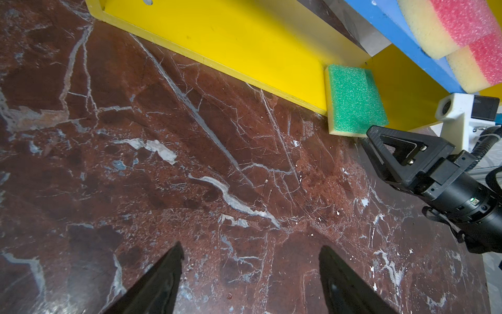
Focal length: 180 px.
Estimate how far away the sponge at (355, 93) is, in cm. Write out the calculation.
True size ≈ 13.1 cm
Opposite edges: (354, 67), (359, 137)
Size in pixels = sqrt((359 - 354)^2 + (137 - 67)^2) = 70 px
Depth = focal length * true size / size in pixels = 180 * 13.1 / 70 = 33.7 cm
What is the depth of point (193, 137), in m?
0.197
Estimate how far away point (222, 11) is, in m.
0.241
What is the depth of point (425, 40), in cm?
17.3
